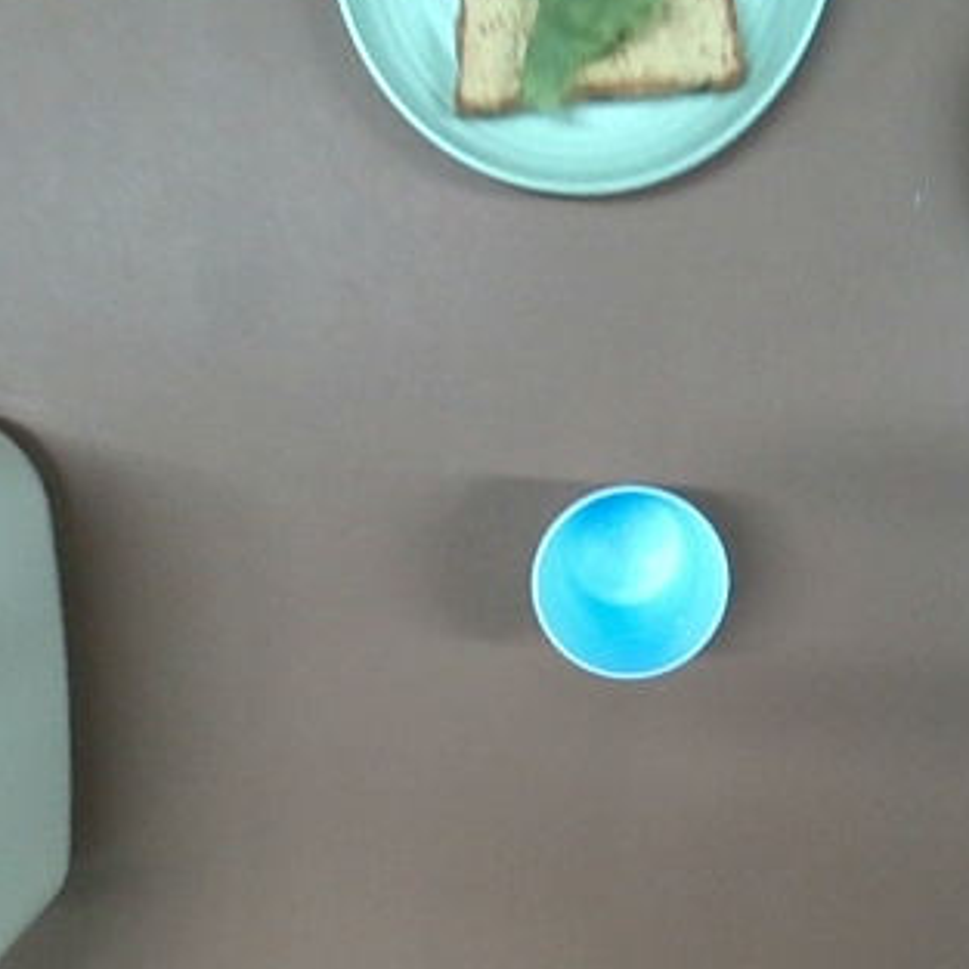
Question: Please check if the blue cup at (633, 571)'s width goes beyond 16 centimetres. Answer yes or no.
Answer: no

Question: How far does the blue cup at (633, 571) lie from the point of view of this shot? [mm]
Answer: 546 millimetres

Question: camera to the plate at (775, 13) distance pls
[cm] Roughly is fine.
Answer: 48 centimetres

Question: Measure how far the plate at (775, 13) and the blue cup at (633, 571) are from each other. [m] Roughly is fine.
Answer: 0.24 metres

